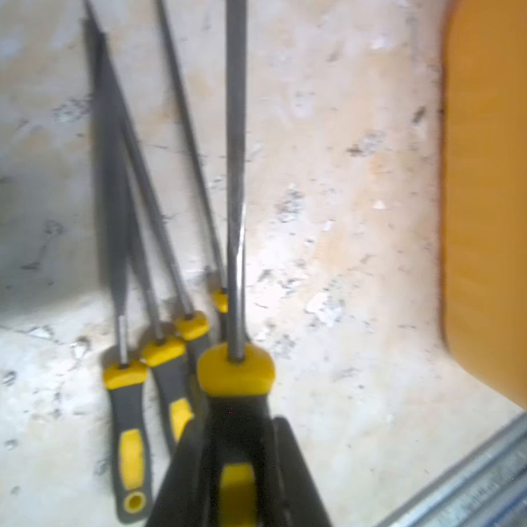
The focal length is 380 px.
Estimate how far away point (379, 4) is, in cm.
18.8
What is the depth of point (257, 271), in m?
0.178
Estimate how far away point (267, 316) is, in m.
0.184
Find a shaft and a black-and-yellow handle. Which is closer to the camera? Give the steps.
Shaft: at (239, 345), depth ≈ 9.2 cm
Black-and-yellow handle: at (132, 485), depth ≈ 14.8 cm
Depths: 9.2 < 14.8
Closer: shaft
